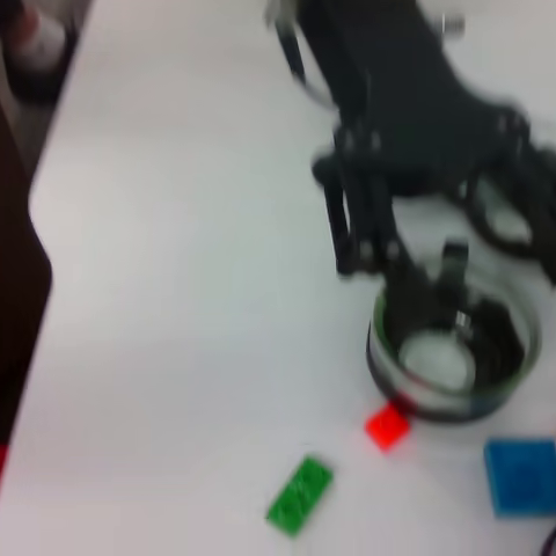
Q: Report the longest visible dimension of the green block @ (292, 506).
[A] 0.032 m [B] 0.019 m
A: [A] 0.032 m
